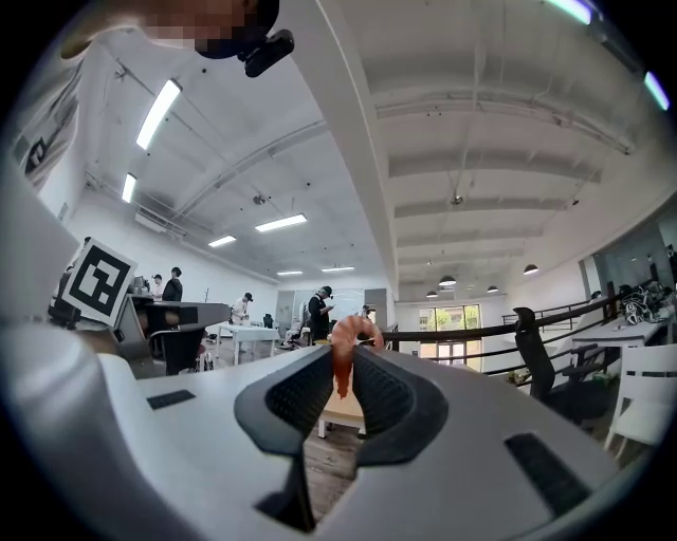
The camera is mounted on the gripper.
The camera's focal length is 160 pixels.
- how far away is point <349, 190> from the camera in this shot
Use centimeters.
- 327.7 cm from the camera.
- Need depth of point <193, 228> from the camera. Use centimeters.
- Estimated at 418.3 cm.
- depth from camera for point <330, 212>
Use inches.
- It's 159.5 in away.
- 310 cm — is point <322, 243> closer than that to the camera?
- no
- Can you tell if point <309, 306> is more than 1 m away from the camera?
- yes
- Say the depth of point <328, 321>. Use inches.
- That's 117.0 in.
